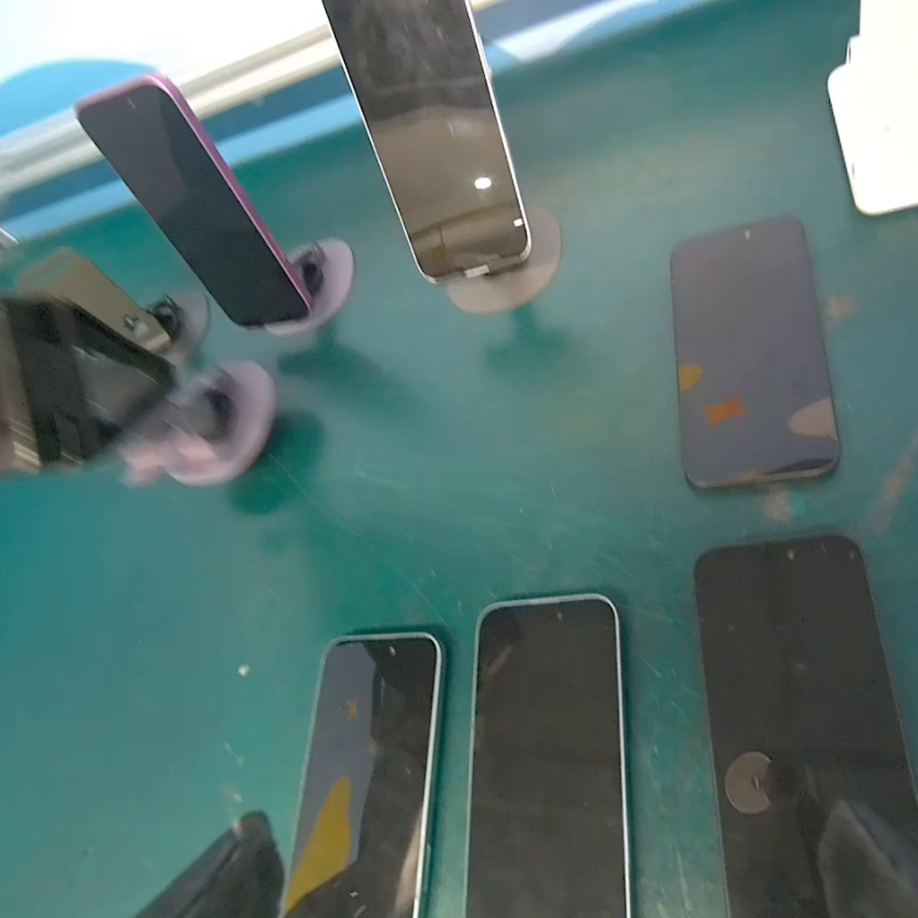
To stack the dark phone at (549, 833) on top of the silver phone at (405, 42), which way across the picture must the dark phone at (549, 833) be moved, right or left?
Left
With x increasing rightward in the image, would sorting the list [the dark phone at (549, 833), the silver phone at (405, 42)] by ascending x leave it unchanged?
No
